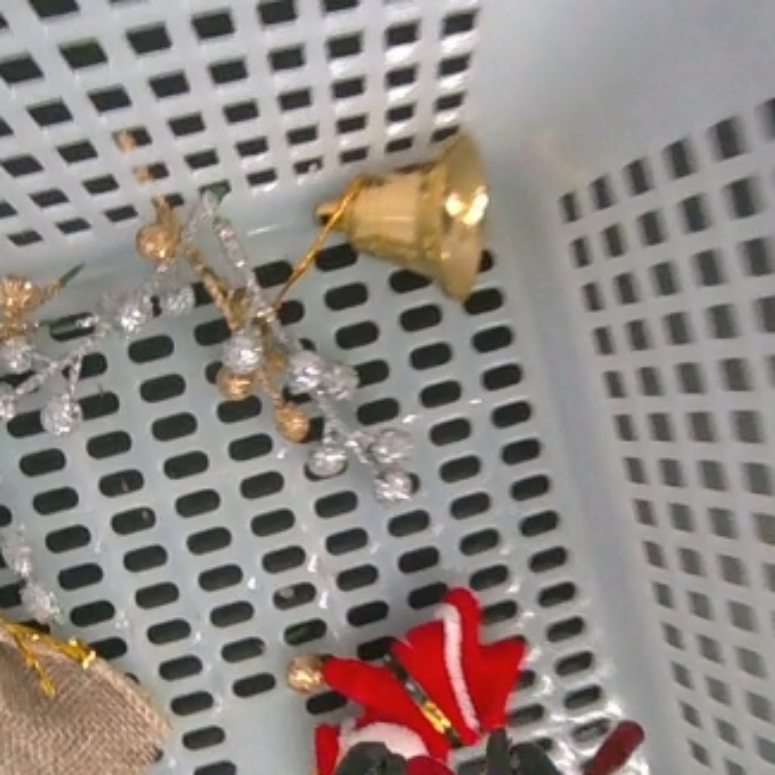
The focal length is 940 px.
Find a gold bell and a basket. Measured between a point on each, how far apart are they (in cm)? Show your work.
Gold bell: at (418, 220), depth ≈ 19.6 cm
Basket: at (714, 459), depth ≈ 18.9 cm
Gap across the image ≈ 7.8 cm
Depth gap = 19.6 - 18.9 = 0.7 cm
Straight-line distance = sqrt(gap across the image^2 + depth gap^2) = sqrt(7.8^2 + 0.7^2) = 7.8 cm
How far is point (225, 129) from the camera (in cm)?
17.8
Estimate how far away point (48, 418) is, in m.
0.21
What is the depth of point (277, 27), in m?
0.15
